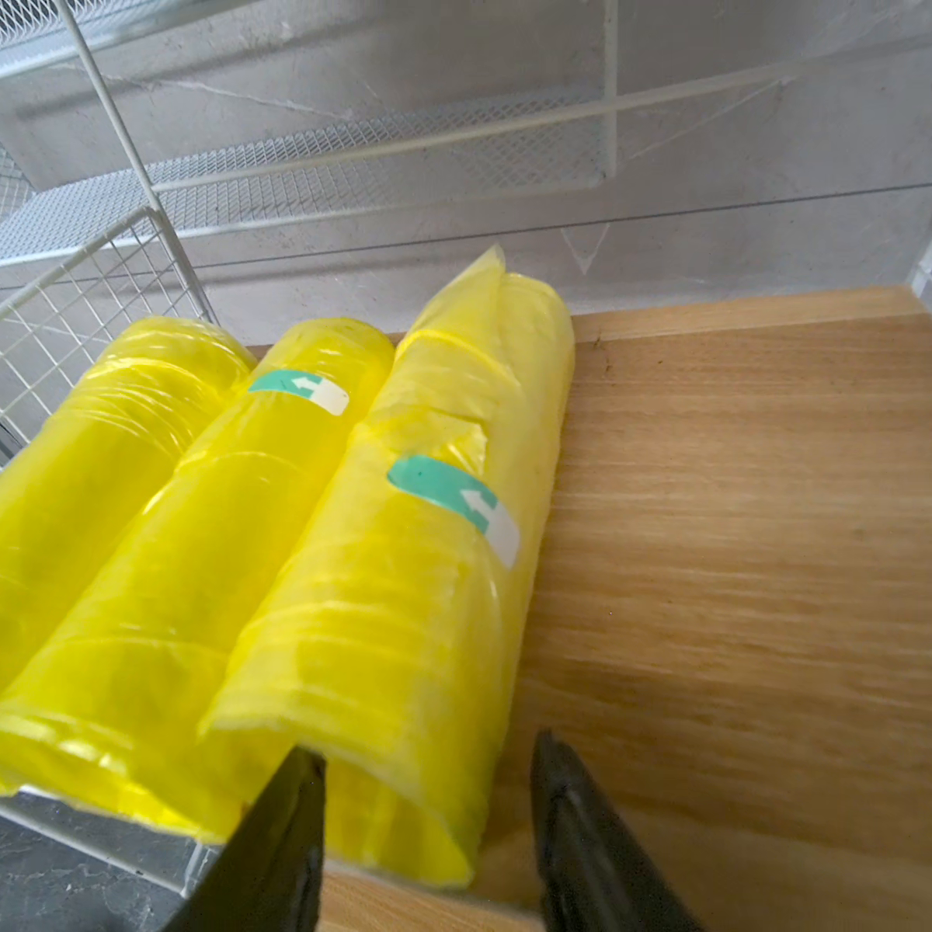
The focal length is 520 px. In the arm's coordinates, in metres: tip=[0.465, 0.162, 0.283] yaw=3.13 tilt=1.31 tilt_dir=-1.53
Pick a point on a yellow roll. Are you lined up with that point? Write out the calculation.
Yellow roll: at (405, 524)
Spot straight below the gripper: (440, 764)
Offset right in the picture: about 0.001 m
Offset up in the picture: about 0.024 m
Picture right, in the arm's axes = (cos(yaw), sin(yaw)) = (cos(3.13), sin(3.13)) = (-1.000, 0.012)
Picture up, in the arm's axes = (-sin(yaw), cos(yaw)) = (-0.012, -1.000)
Move = offset right * picture right + offset up * picture up = 0.001 * (-1.000, 0.012) + 0.024 * (-0.012, -1.000) = (-0.001, -0.024) m
New position = tip + move = (0.465, 0.162) + (-0.001, -0.024) = (0.464, 0.138) m
Length of the move = sqrt((-0.001)^2 + (-0.024)^2) = 0.024 m
Lined up (within 0.02 m)? 0.024 >= 0.02, so no
